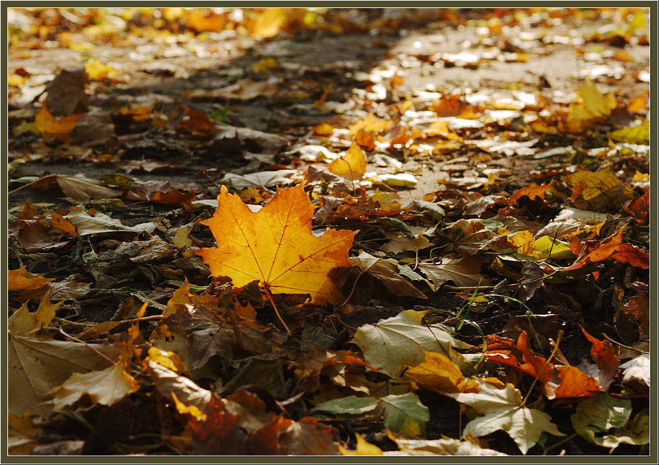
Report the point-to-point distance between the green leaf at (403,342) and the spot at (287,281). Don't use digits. Ten centimetres
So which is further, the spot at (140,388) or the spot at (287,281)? The spot at (287,281)
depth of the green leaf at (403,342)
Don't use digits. Sixty-three centimetres
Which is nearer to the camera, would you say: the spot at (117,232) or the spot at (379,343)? The spot at (379,343)
